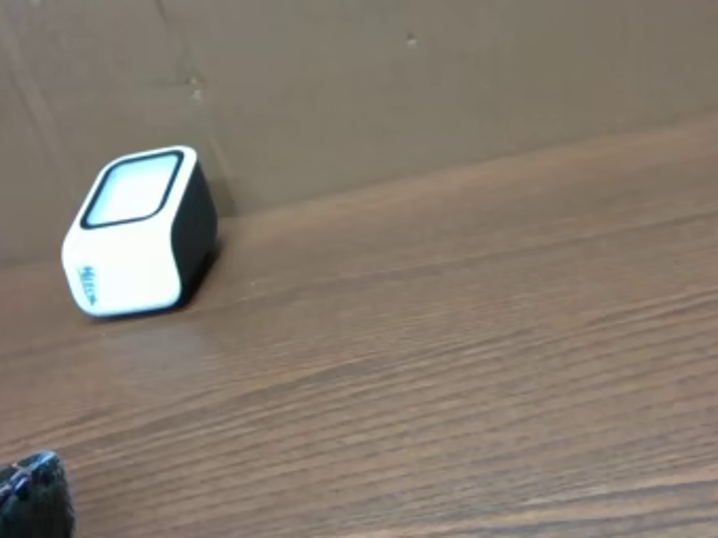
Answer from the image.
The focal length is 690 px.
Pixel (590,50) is 3.0 inches above the table.
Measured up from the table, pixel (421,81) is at 3.2 inches.
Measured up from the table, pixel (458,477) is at 0.0 inches.
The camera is 9.6 inches above the table.
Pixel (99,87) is 5.6 inches above the table.
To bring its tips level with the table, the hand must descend 6.7 inches.
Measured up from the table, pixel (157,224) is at 2.6 inches.
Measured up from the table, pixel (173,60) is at 5.8 inches.
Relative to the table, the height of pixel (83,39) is 7.2 inches.
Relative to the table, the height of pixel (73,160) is 3.3 inches.
